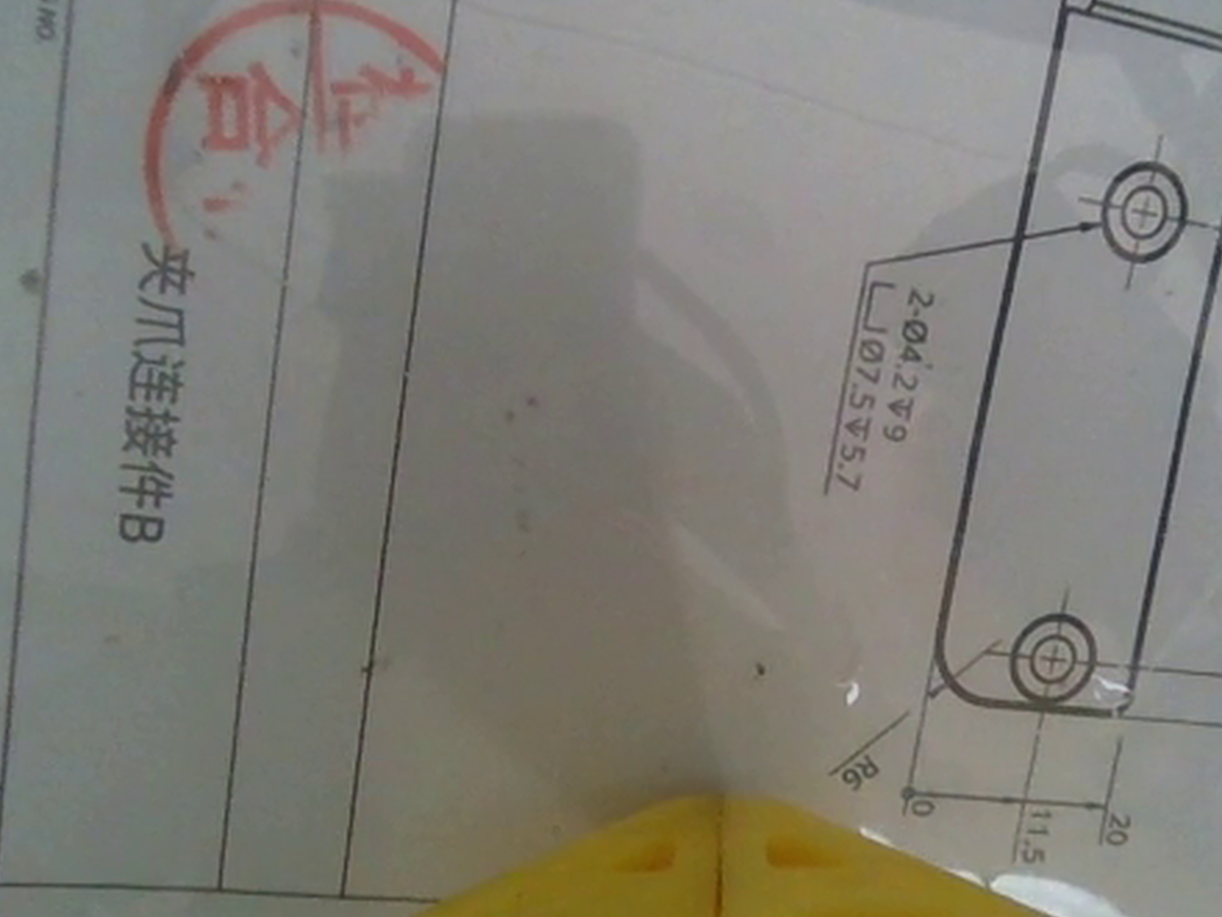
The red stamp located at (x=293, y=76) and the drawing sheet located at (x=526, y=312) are 25 millimetres apart.
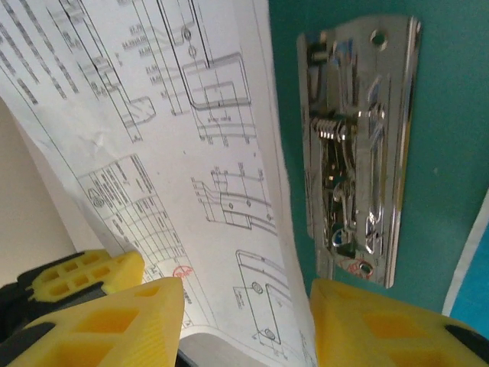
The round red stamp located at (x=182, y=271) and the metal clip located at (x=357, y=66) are 181 millimetres apart.
